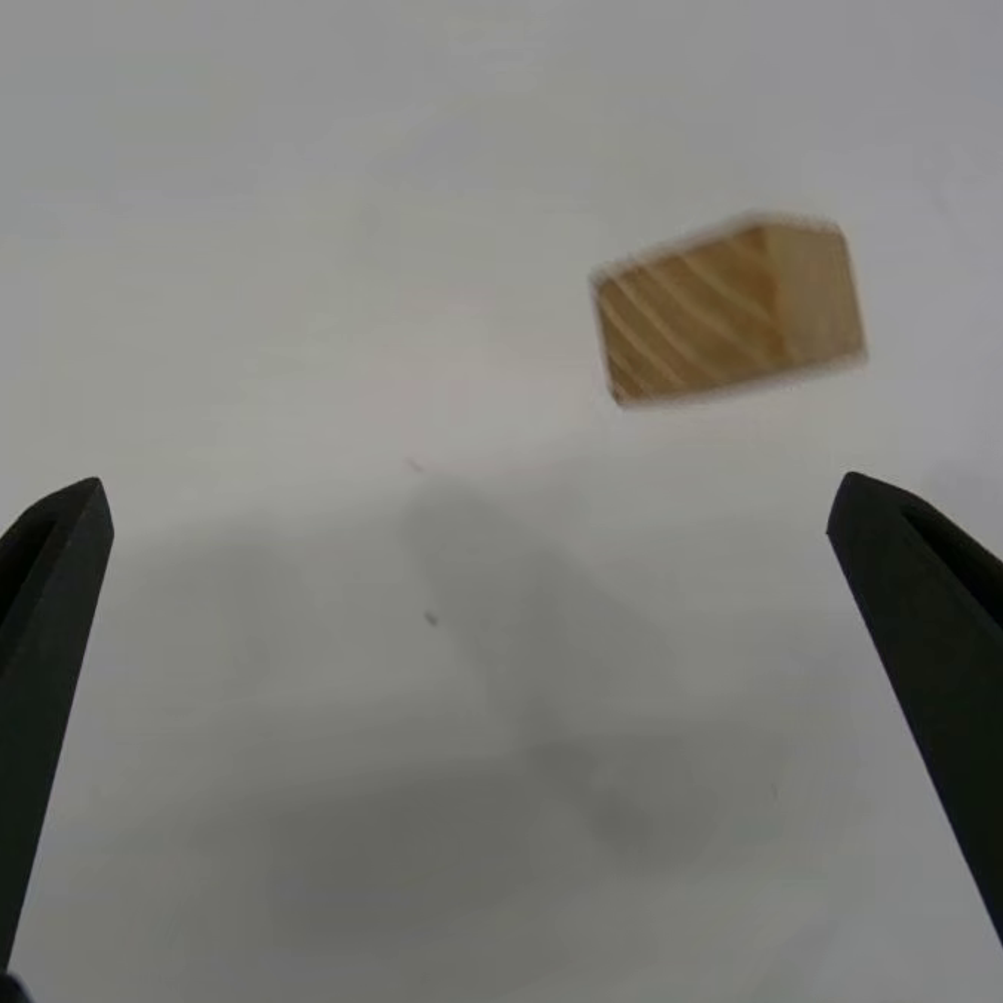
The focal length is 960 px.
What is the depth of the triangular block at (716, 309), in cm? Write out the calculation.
True size ≈ 4.9 cm
Opposite edges: (600, 338), (855, 276)
Size in pixels = √((855 − 600)² + (338 − 276)²) = 262 px
Depth = focal length × true size ÷ size in pixels = 960 × 4.9 ÷ 262 = 18.0 cm
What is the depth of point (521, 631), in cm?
18.6
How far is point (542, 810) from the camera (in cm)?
18.7
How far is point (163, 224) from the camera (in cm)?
18.3
